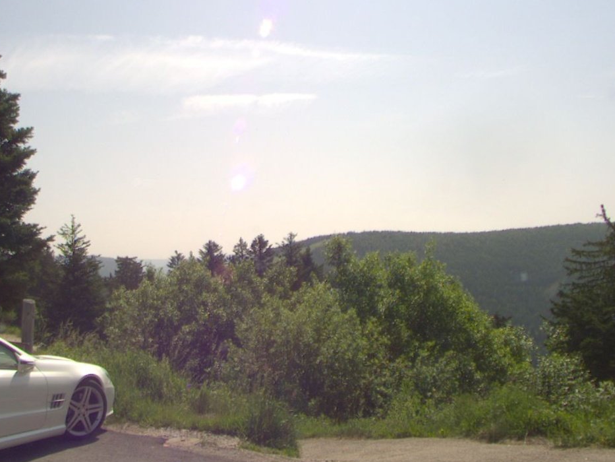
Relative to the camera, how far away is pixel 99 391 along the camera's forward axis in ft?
22.1

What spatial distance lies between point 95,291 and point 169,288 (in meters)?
7.97

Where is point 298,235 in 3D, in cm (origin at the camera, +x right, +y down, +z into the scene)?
(-48, 21, 3053)

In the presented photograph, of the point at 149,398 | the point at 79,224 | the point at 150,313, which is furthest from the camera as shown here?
the point at 79,224

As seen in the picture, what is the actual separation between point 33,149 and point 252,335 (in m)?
9.43

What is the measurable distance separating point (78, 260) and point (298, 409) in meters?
19.3

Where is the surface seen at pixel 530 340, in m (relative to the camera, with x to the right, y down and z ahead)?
(6.30, 3.05, 19.68)

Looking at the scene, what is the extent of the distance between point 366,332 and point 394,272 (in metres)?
3.46

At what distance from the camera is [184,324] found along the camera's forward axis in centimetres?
2249

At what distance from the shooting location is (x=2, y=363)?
19.2 ft

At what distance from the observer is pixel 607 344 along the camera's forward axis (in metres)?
53.3

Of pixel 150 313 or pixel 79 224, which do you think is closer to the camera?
pixel 150 313

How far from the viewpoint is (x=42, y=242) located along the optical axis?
64.1 ft

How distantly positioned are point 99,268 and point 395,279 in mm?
16678

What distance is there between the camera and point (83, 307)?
28732 mm

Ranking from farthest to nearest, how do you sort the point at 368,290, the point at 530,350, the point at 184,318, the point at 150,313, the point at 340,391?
the point at 150,313, the point at 184,318, the point at 530,350, the point at 368,290, the point at 340,391

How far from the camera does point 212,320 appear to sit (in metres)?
22.3

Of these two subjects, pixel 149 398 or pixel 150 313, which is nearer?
pixel 149 398

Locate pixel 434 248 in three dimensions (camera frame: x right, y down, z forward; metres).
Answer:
(3.31, 0.48, 18.18)

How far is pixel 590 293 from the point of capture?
58.3 metres

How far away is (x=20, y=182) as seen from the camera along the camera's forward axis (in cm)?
1868

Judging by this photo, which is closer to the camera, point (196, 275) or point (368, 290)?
point (368, 290)

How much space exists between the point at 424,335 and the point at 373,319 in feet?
5.89
